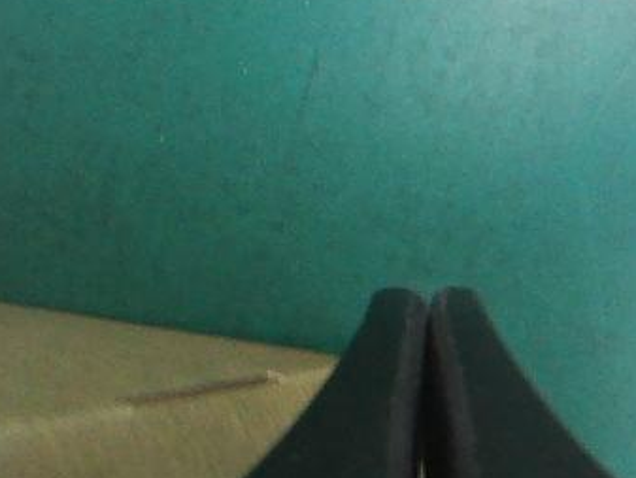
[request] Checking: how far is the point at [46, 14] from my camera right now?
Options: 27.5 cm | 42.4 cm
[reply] 27.5 cm
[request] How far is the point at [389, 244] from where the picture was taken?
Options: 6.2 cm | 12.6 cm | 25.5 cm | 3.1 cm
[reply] 25.5 cm
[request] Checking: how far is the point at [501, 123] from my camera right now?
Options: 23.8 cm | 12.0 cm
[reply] 23.8 cm
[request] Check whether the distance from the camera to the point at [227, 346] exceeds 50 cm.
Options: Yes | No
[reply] No
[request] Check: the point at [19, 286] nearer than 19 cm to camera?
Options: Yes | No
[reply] No
